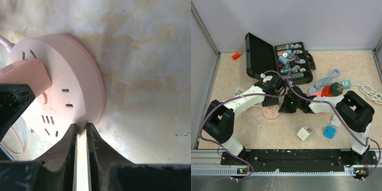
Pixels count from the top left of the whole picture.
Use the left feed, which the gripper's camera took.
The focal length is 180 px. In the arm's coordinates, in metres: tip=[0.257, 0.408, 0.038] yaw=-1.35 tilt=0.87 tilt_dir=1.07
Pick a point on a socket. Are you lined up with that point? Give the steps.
Socket: at (73, 83)
Spot straight below the gripper: (101, 117)
Error right in the picture: about -0.003 m
Error up in the picture: about 0.038 m
Picture right, in the arm's axes = (cos(yaw), sin(yaw)) = (cos(-1.35), sin(-1.35)) = (0.219, -0.976)
Picture up, in the arm's axes = (-sin(yaw), cos(yaw)) = (0.976, 0.219)
Move = error right * picture right + error up * picture up = -0.003 * (0.219, -0.976) + 0.038 * (0.976, 0.219) = (0.036, 0.011) m
Goal = tip + move = (0.257, 0.408) + (0.036, 0.011) = (0.293, 0.419) m
Length of the move = sqrt(0.036^2 + 0.011^2) = 0.038 m
Lined up (within 0.02 m)? 0.038 >= 0.02, so no
